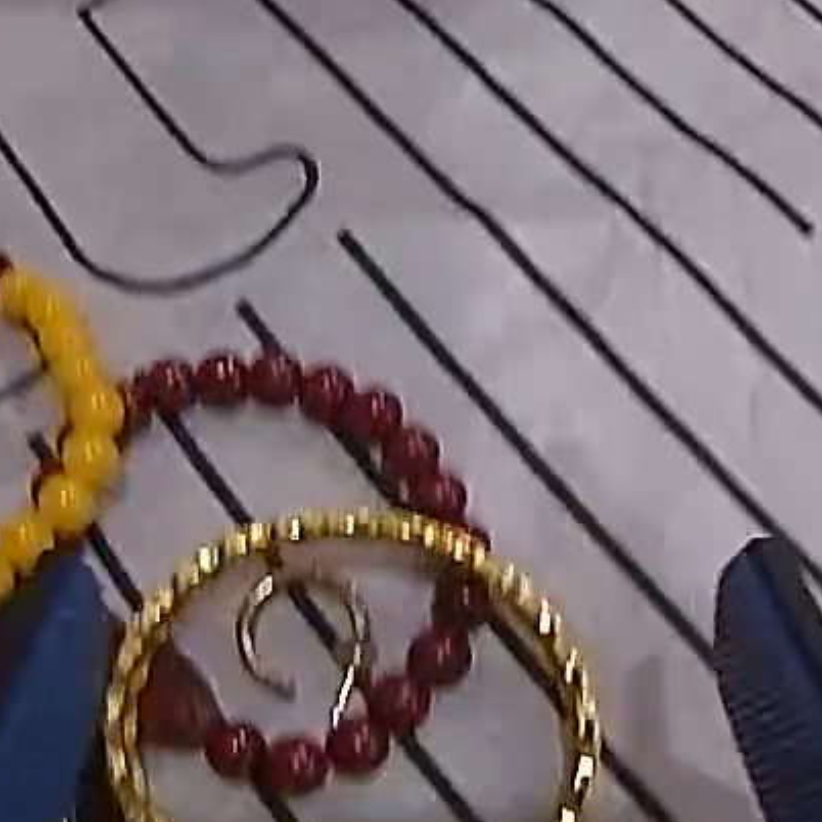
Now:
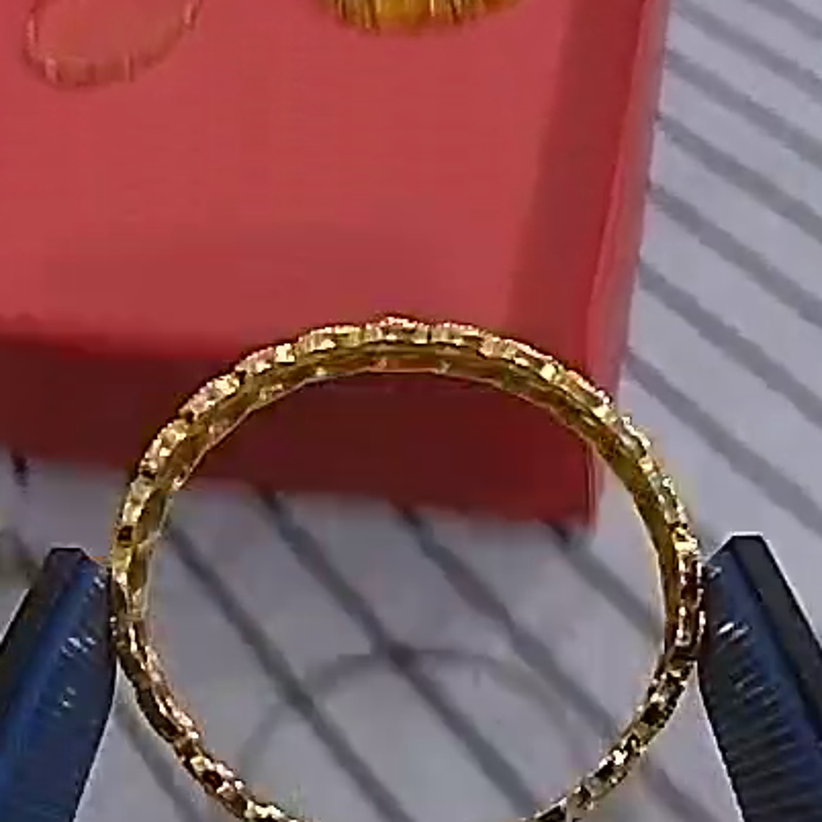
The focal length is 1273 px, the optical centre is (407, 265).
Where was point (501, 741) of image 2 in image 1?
[517, 84]
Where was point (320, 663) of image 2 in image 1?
[333, 23]
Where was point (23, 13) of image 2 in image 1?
out of view
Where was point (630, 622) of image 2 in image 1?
out of view
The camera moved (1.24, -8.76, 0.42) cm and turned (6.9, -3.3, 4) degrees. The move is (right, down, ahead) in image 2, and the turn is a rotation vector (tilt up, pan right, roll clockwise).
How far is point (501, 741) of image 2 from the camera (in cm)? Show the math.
Match in image 1: (517, 84)
Lens distortion: too large to triangulate
Depth by eye ≈ 20.5 cm
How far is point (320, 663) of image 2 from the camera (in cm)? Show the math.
Match in image 1: (333, 23)
Lens distortion: too large to triangulate
Depth by eye ≈ 22.0 cm
